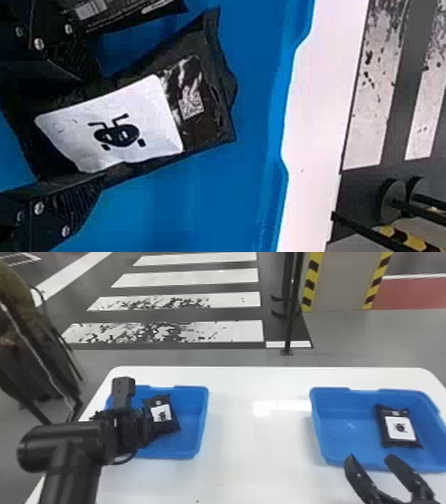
Between the spot at [194, 224] and the spot at [255, 184], which is at greater depth?
The spot at [194, 224]
Judge whether the spot at [258, 217] lies more than 4 inches away from the camera.
Yes
Any idea how far the spot at [194, 224] is from the spot at [316, 26]? Spell it out.
Nine inches
Is the spot at [441, 184] nearer the camera than the spot at [372, 44] is?
No
In three-dimensional space, how far apart are the spot at [372, 44] and the spot at [342, 203]? Spell it out.
Thirty-six inches
Who is nearer to the camera, the spot at [342, 203] or the spot at [316, 26]?
The spot at [316, 26]
